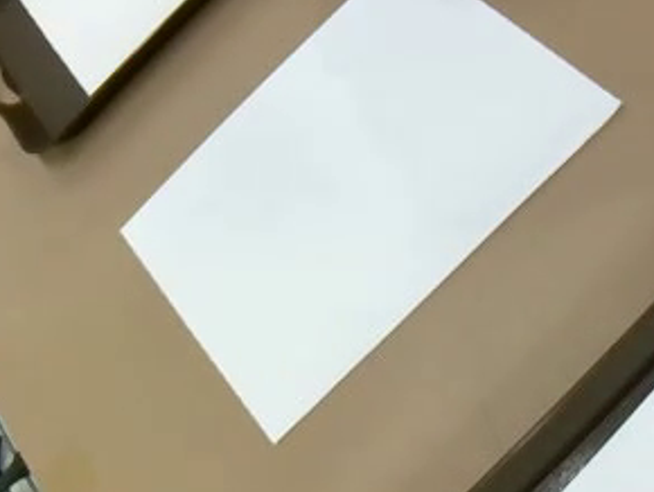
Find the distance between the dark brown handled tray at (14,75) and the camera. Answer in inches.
26.2 inches.
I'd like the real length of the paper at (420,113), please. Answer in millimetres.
294 millimetres.
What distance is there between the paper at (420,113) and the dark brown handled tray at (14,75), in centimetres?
41.4 centimetres.
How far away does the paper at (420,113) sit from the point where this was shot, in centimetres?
51.4 centimetres.
